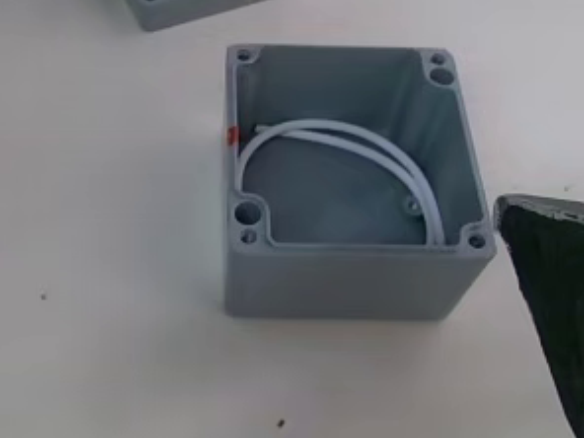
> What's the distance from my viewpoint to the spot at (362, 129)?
26.5 cm
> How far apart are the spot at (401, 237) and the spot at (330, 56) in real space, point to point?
6.2 cm
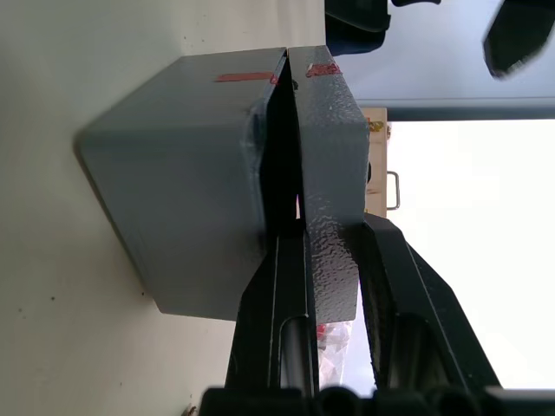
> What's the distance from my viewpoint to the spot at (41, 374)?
7.2 cm
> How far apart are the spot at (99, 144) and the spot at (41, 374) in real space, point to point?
5.1 cm
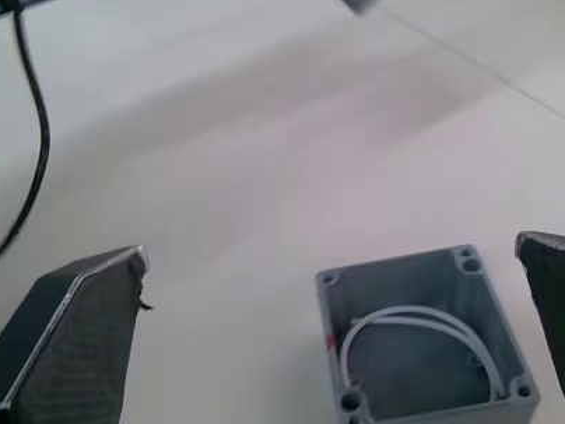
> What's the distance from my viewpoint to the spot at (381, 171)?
33.8 cm
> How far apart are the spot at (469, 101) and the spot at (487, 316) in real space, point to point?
19.9 cm
